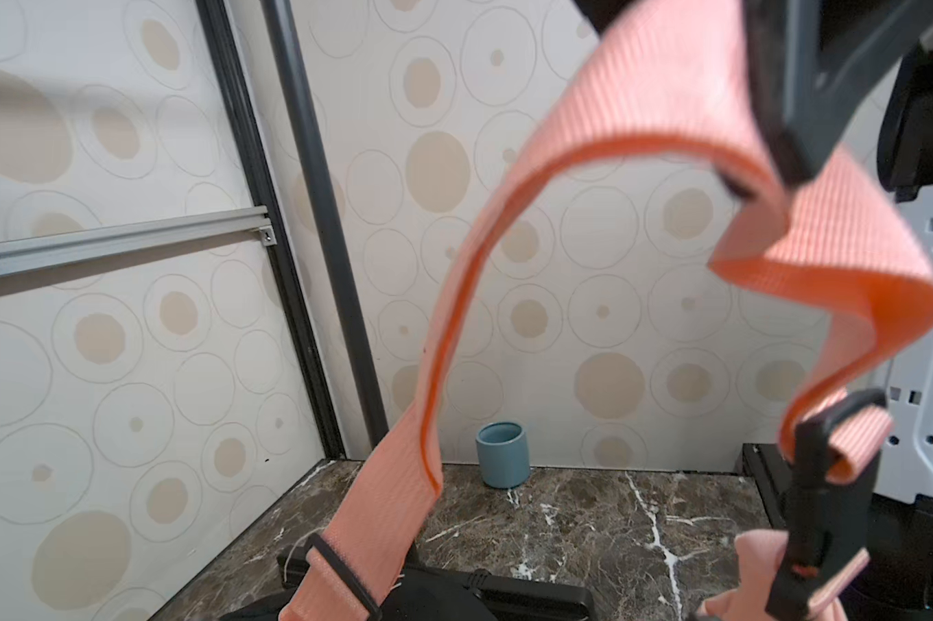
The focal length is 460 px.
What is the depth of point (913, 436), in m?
0.30
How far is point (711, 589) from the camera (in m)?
0.47
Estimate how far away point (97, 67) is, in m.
0.57
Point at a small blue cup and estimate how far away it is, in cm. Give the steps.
Position in the image: (502, 454)
Edges: (477, 459), (528, 451)
Span in pixels = sqrt((528 - 477)**2 + (459 - 451)**2) = 52 px
True span ~ 7.5 cm
Distance = focal length * true span / span in pixels = 460 * 7.5 / 52 = 66.3 cm
